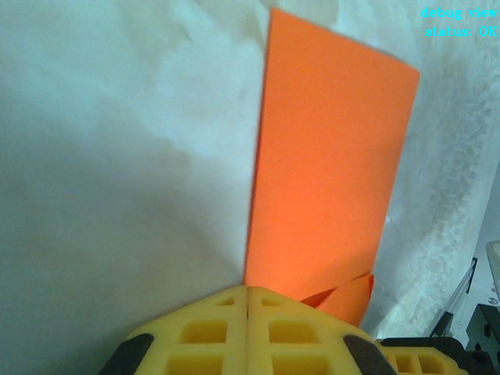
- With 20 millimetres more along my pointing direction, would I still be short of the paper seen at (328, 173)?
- Yes.
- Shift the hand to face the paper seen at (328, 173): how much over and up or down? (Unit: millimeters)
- Right 30 millimetres, up 27 millimetres.
